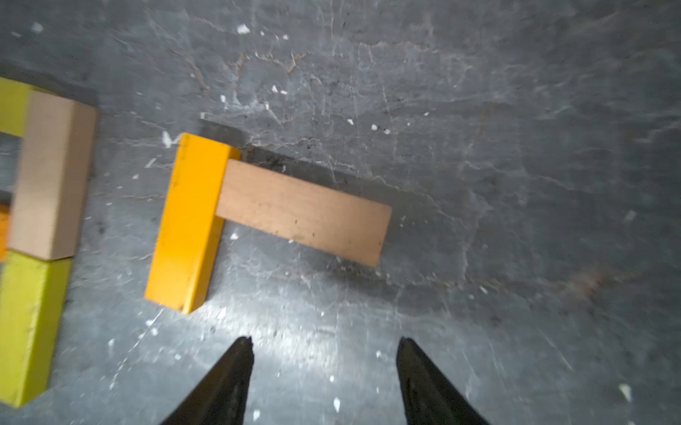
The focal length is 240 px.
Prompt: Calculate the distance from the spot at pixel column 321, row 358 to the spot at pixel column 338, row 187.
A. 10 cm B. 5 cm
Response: A

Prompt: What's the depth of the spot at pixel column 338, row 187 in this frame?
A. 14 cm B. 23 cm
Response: A

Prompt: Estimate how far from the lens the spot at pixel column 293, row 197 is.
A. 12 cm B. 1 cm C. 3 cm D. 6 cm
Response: A

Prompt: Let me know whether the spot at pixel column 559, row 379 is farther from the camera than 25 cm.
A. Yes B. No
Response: B

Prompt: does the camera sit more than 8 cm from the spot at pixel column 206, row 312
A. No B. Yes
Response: B

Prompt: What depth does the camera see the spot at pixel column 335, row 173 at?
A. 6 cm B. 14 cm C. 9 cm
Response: B

